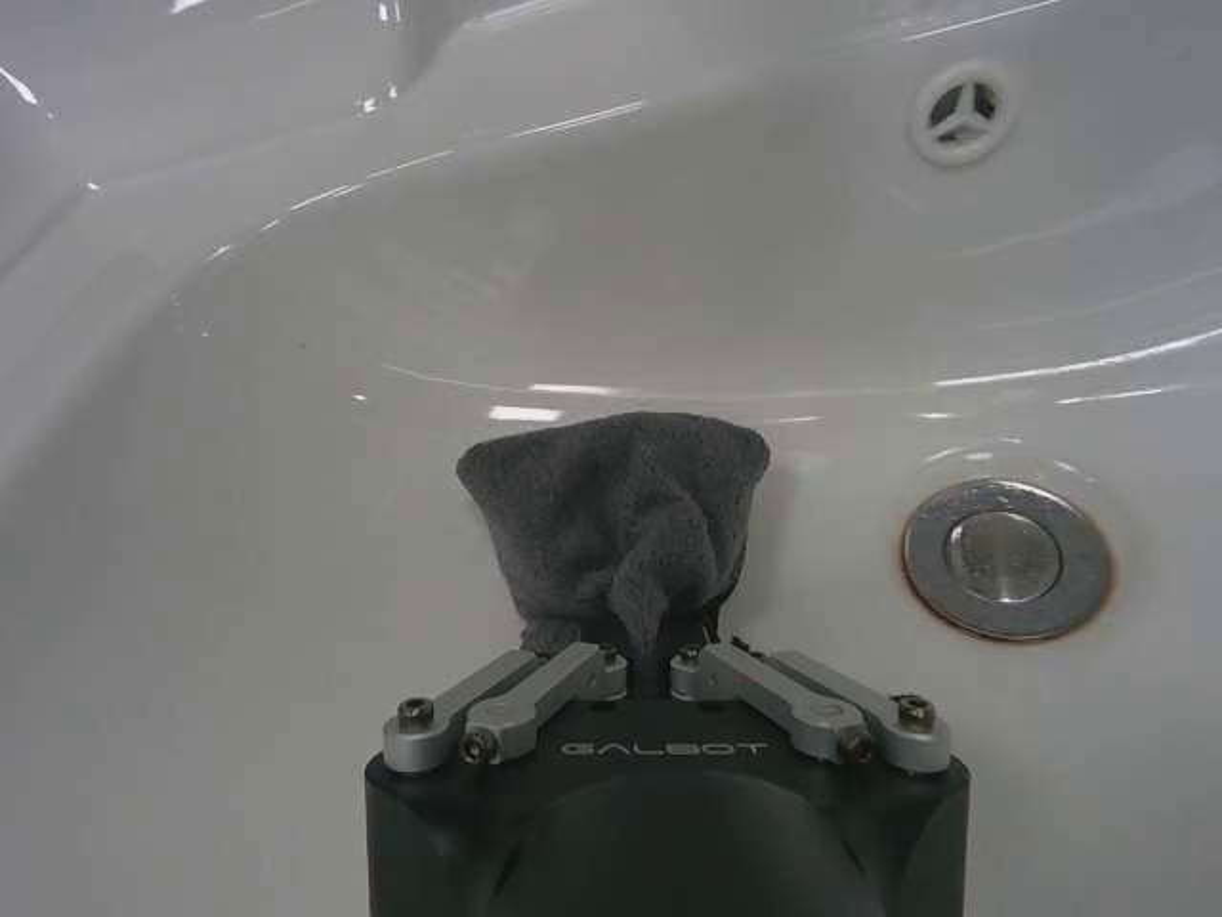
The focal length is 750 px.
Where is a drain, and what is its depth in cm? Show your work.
Location: (1005, 558)
Opposite edges: (1007, 482), (1007, 639)
Apparent size = 639 - 482 = 157 px
True size ≈ 5.1 cm
Depth = focal length × true size / apparent size = 750 × 5.1 / 157 = 24.4 cm
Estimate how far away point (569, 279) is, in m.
0.26
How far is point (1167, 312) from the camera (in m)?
0.23
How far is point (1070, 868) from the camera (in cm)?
18.5
